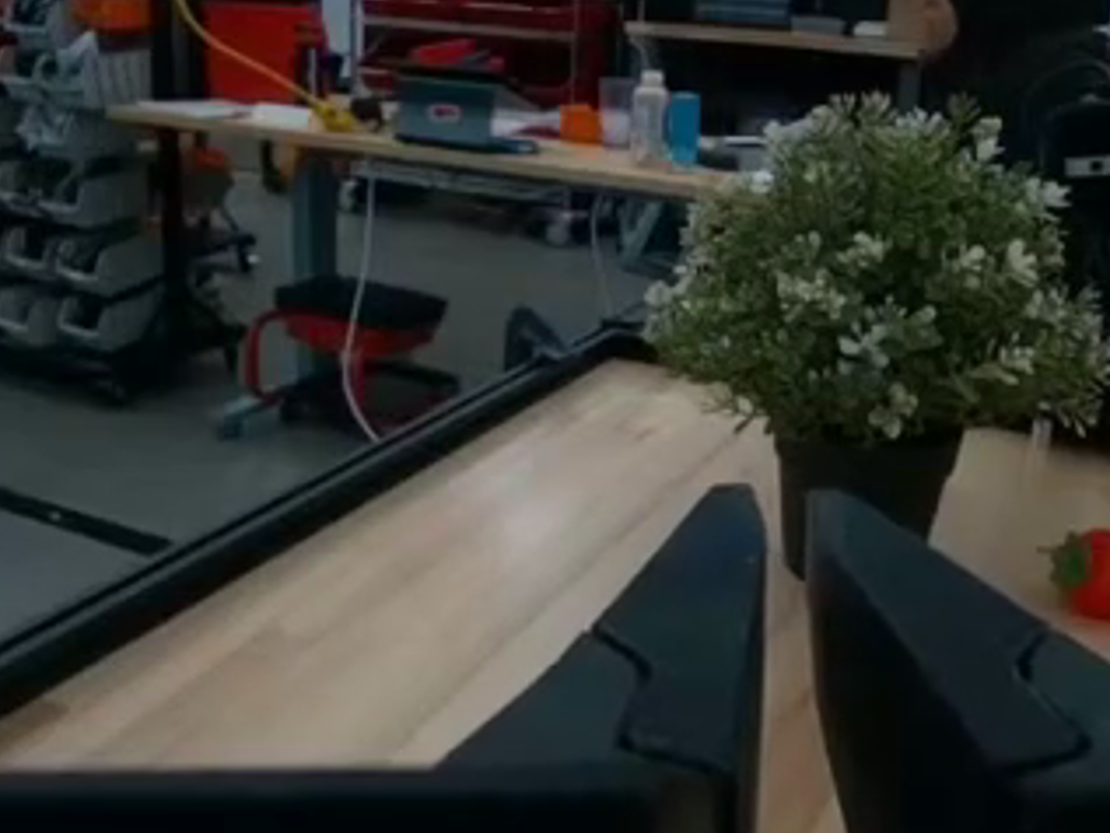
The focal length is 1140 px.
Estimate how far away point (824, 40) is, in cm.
481.9
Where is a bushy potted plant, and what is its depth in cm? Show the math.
Pixel: (870, 313)
Edge pixels: (773, 132), (961, 436)
Apparent size = sqrt((961 - 773)^2 + (436 - 132)^2) = 357 px
Physical size ≈ 15.9 cm
Depth = focal length * physical size / apparent size = 1140 * 15.9 / 357 = 50.8 cm
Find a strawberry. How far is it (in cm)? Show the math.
Pixel: (1097, 558)
Edge pixels: (1095, 529), (1106, 616)
Apparent size = sqrt((1106 - 1095)^2 + (616 - 529)^2) = 88 px
Physical size ≈ 4.0 cm
Depth = focal length * physical size / apparent size = 1140 * 4.0 / 88 = 51.8 cm
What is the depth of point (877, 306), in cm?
48.6
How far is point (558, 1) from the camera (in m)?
5.350
